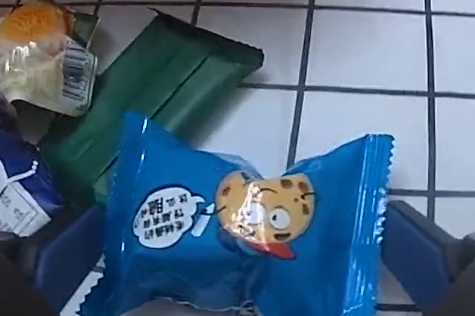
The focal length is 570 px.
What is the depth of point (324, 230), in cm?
12.7
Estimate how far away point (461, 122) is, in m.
0.18
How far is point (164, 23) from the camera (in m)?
0.22
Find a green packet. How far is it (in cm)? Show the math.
Pixel: (178, 69)
Endpoints: (60, 191), (217, 34)
Apparent size = √((217 − 60)² + (191 − 34)²) = 222 px
Actual size ≈ 8.0 cm
Distance = focal length × actual size ÷ apparent size = 570 × 8.0 ÷ 222 = 20.5 cm
